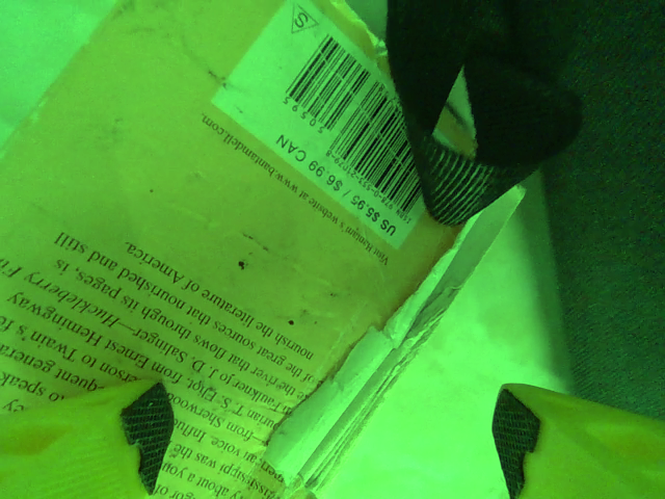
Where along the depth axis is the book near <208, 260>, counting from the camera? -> The camera is 9.5cm from the book near <208, 260>.
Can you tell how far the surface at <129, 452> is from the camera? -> I'd estimate 7.9cm.
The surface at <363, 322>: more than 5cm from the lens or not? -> Yes.
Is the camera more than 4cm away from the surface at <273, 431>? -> Yes.
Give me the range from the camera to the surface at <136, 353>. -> Its depth is about 9.3cm.
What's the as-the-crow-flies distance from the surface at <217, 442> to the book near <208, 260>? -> About 4.6cm, straight-line.
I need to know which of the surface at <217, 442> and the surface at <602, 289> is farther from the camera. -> My answer is the surface at <602, 289>.
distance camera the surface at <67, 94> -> Roughly 8.4cm.
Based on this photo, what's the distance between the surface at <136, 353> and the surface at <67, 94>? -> approx 5.8cm
